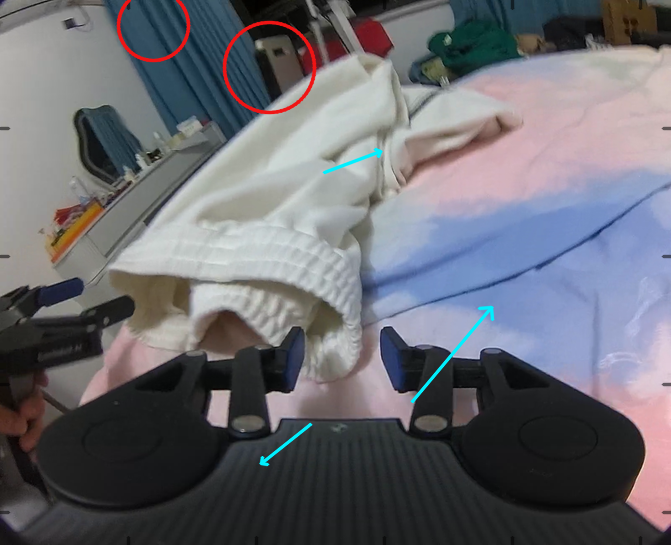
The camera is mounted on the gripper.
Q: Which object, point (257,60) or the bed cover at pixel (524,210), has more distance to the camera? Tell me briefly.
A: Looks like point (257,60).
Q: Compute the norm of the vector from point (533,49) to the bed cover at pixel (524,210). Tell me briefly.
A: Estimated: 139.7 centimeters.
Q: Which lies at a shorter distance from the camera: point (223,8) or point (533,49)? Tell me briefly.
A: Point (533,49).
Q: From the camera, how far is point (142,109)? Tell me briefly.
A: Estimated at 156.6 centimeters.
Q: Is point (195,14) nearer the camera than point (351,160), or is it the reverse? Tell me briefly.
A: Closer: point (351,160)
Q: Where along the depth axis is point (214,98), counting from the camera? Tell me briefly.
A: Depth: 162.4 centimeters.
